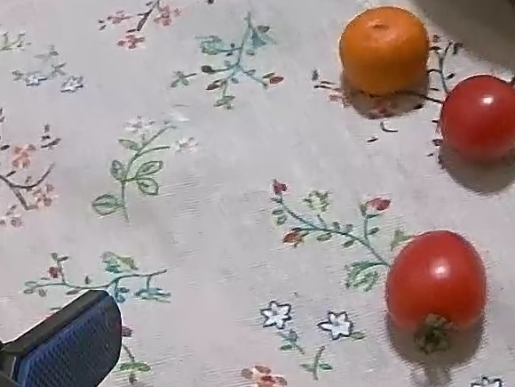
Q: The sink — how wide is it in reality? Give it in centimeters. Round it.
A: not in the image
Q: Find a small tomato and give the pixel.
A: (434, 282)
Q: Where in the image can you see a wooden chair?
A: not visible
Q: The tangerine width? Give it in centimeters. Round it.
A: 3
